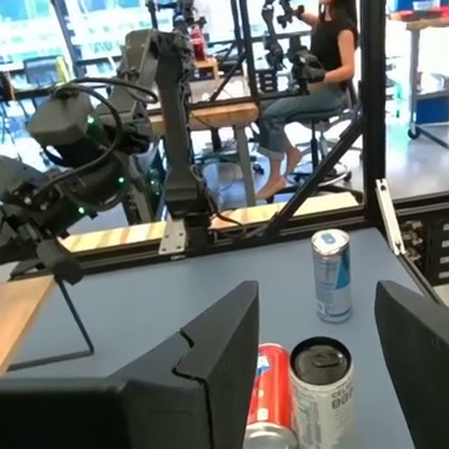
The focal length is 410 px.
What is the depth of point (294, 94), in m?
2.014
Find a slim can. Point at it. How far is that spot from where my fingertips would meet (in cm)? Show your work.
Where the fingertips would meet: pixel (317, 298), depth: about 11.0 cm
Slim can: pixel (332, 238), depth: about 55.6 cm
Ahead = object depth - fingertip depth = 55.6 - 11.0 = 44.6 cm
Right of the fingertips: about 6.2 cm
Down from the fingertips: about -0.4 cm
Total distance = sqrt(ahead^2 + right^2 + down^2) = sqrt(44.6^2 + 6.2^2 + (-0.4)^2) = 45.0 cm
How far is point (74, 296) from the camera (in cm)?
71.1
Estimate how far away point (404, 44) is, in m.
3.292
